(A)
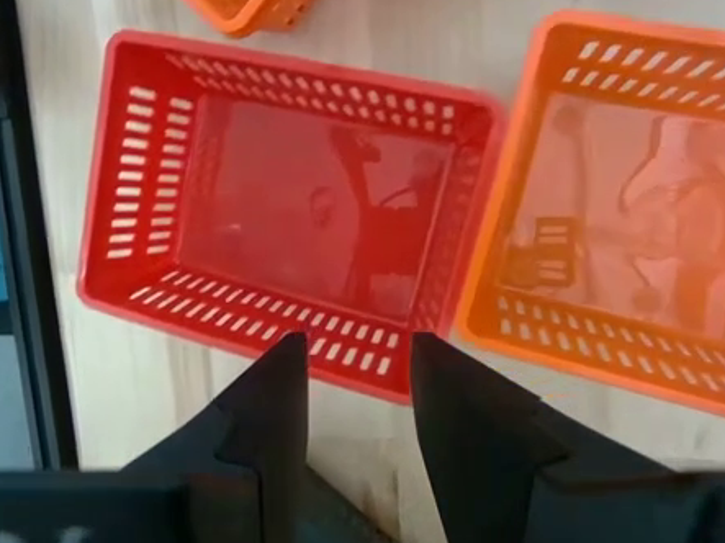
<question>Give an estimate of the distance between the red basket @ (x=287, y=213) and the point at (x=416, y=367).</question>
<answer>Approx. 16.7 cm.</answer>
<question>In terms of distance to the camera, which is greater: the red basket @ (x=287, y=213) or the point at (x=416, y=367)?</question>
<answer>The red basket @ (x=287, y=213).</answer>
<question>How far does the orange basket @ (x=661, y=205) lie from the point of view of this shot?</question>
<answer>Approx. 22.7 cm.</answer>
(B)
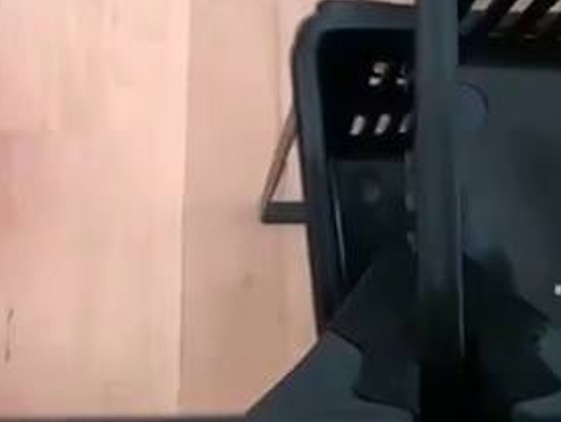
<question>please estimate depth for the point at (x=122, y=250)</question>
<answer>Approx. 32.4 cm.</answer>
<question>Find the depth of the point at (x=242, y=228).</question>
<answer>Approx. 33.5 cm.</answer>
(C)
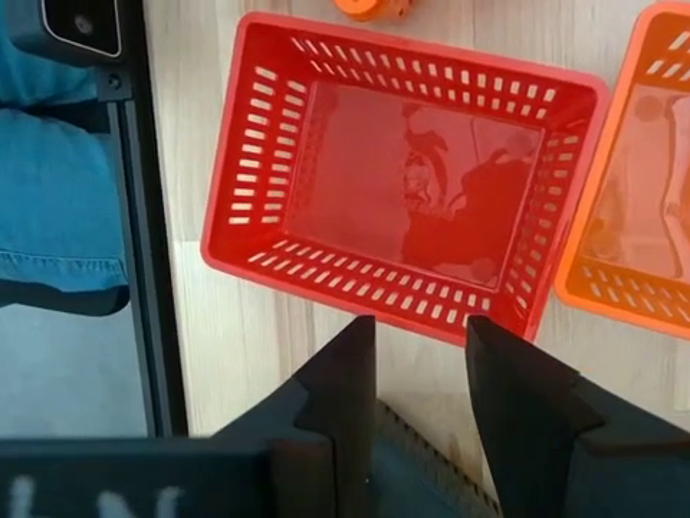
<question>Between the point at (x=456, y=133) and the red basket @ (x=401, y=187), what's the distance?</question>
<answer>Approx. 4.0 cm.</answer>
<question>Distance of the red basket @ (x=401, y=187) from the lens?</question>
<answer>Approx. 24.8 cm.</answer>
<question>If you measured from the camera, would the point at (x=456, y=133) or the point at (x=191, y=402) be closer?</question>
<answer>The point at (x=456, y=133).</answer>
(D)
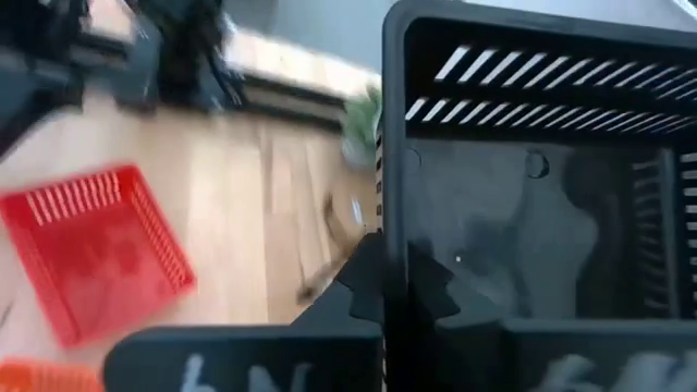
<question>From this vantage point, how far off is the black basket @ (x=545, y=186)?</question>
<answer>Approx. 16.4 cm.</answer>
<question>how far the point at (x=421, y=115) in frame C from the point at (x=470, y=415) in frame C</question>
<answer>Approx. 16.4 cm.</answer>
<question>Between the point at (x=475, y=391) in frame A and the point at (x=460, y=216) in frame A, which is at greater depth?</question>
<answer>The point at (x=460, y=216) in frame A.</answer>
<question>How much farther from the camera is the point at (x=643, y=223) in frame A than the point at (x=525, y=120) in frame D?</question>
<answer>7.2 cm.</answer>
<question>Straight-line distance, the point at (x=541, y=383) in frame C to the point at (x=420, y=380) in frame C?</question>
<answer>Approx. 19.7 cm.</answer>
